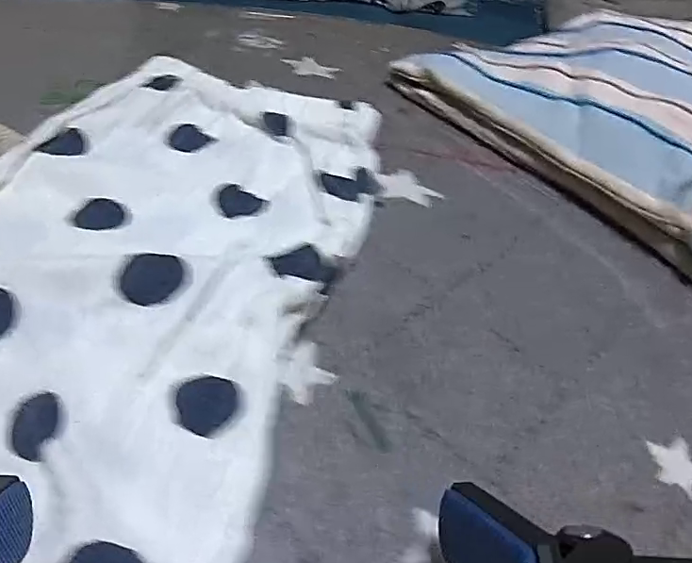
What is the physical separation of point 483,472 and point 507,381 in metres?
0.039

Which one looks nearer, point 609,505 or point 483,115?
point 609,505

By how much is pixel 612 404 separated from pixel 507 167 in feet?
0.489

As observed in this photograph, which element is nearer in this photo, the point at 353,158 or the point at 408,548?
the point at 408,548

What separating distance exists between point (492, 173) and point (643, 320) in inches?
4.08

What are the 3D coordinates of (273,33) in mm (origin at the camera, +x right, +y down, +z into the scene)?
(-42, -156, 421)

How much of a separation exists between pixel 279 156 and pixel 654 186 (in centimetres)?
16.7

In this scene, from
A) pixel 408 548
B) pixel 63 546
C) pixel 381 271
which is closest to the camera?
pixel 63 546

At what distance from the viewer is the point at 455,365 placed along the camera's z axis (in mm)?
217

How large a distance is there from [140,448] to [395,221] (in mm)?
146

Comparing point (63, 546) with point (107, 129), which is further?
point (107, 129)

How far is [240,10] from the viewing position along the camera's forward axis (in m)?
0.448

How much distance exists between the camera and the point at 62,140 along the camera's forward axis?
0.264 metres

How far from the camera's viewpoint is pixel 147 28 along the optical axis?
39.8 cm

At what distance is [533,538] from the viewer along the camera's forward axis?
103 millimetres

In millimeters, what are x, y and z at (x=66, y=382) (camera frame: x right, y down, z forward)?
(-74, 27, 174)

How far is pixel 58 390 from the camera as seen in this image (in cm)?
17.1

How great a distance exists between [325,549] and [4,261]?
0.455 ft

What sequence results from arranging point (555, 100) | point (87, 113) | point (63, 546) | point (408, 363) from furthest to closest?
point (555, 100)
point (87, 113)
point (408, 363)
point (63, 546)

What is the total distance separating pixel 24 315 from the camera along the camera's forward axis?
0.629ft

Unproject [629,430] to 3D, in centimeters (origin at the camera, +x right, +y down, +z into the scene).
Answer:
(9.2, 4.6, 20.8)

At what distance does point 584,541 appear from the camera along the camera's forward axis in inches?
3.67

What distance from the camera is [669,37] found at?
384mm
